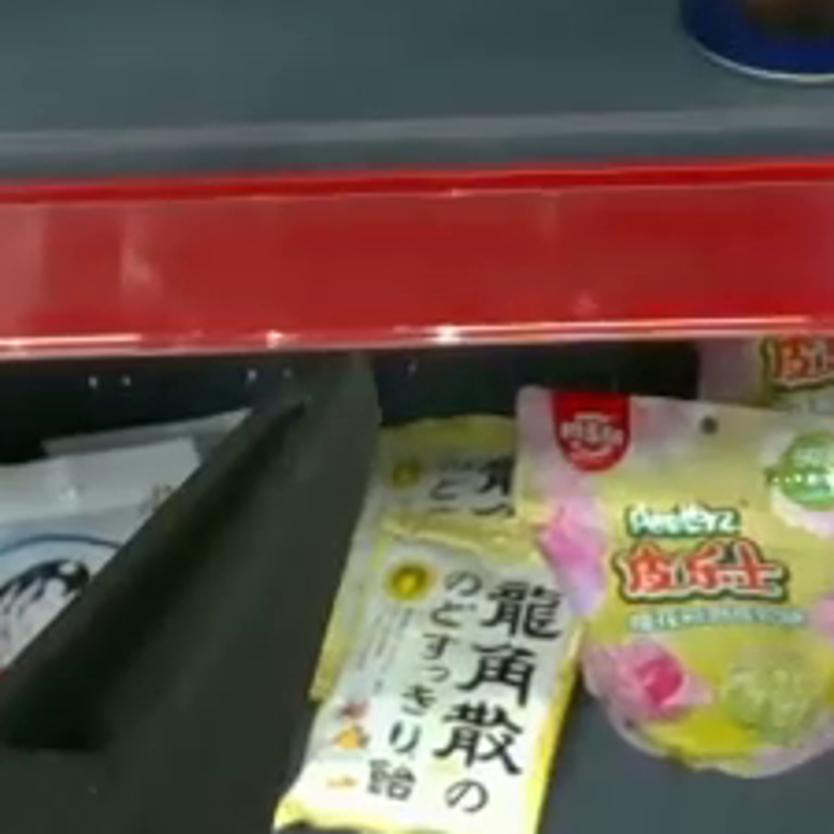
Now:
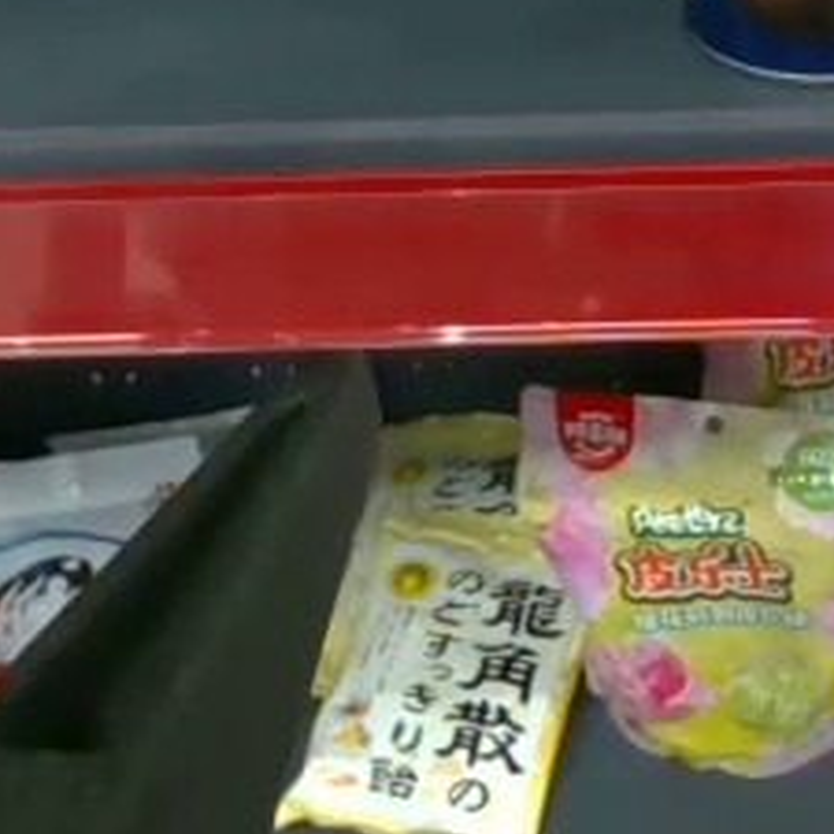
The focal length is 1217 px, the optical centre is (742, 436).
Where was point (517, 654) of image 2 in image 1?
[514, 655]
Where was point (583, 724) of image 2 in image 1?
[581, 725]
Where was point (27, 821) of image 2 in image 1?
on the gripper
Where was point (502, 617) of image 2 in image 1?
[499, 618]
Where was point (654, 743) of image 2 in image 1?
[651, 743]
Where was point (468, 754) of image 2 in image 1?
[466, 755]
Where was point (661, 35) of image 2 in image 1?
[657, 35]
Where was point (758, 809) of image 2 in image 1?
[754, 809]
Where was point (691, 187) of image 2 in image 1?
[687, 187]
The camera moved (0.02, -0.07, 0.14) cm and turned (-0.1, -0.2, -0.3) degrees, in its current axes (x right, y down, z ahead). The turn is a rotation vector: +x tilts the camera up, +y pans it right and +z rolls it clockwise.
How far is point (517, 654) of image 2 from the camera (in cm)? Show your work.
Match in image 1: (514, 655)
Lens distortion: small
Corrected for the turn = (514, 655) rotated by (0.1, 0.2, 0.3) degrees = (517, 651)
Shift in y = 651 − 654 = -3 px, too small to triangulate
Depth ≈ 65.2 cm
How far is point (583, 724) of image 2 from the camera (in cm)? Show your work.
Match in image 1: (581, 725)
Lens distortion: small
Corrected for the turn = (581, 725) rotated by (0.1, 0.2, 0.3) degrees = (584, 722)
Shift in y = 722 − 724 = -2 px, too small to triangulate
Depth ≈ 65.4 cm
